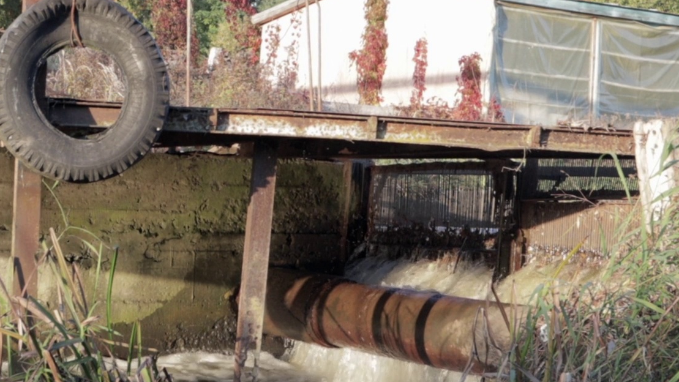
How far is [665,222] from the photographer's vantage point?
227 inches

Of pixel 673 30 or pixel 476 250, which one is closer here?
pixel 476 250

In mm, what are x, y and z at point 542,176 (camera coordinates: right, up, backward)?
(2390, 169, -10791)

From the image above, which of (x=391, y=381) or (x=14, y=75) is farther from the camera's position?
(x=391, y=381)

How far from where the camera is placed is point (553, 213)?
32.9 feet

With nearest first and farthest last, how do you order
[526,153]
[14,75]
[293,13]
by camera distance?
1. [14,75]
2. [526,153]
3. [293,13]

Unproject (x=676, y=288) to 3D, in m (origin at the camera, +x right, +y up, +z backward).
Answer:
(2.02, -0.58, -5.49)

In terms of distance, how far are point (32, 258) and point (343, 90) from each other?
11.3m

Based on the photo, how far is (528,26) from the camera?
52.0 ft

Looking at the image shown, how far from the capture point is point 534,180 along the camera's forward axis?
10.7 metres

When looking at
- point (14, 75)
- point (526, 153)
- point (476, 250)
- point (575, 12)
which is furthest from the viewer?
point (575, 12)

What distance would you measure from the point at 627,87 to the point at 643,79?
1.39 ft

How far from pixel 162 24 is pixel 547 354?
60.3ft

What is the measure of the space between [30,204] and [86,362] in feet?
8.53

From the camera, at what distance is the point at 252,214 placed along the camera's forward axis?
27.3 ft

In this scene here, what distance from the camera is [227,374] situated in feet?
35.0

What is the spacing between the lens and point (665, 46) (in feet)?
56.6

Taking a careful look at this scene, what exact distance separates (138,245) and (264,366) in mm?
2136

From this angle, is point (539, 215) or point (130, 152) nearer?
point (130, 152)

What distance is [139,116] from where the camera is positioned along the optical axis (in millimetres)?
7099

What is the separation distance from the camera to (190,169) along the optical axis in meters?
11.4

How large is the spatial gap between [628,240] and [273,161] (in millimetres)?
3512

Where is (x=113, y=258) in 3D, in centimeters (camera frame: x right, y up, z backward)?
(-123, -37, -498)
